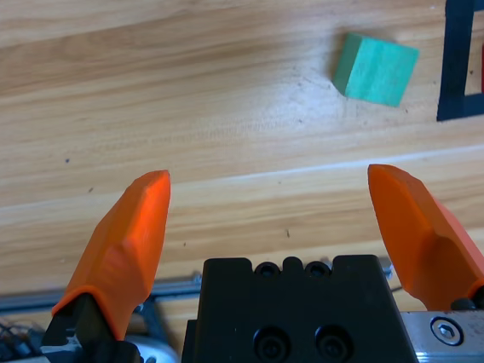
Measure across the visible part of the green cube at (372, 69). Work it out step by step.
Physical size ≈ 4.0 cm
Edges: (365, 101), (380, 39)
Apparent size = √((380 - 365)² + (101 - 39)²) = 64 px
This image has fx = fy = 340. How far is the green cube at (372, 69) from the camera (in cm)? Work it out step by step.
Depth = focal length × physical size / apparent size = 340 × 4.0 / 64 = 21.2 cm
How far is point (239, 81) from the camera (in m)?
0.27
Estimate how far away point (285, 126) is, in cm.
28.5
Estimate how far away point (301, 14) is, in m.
0.25
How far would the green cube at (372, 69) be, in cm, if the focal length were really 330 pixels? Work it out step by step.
Depth = focal length × physical size / apparent size = 330 × 4.0 / 64 = 20.6 cm
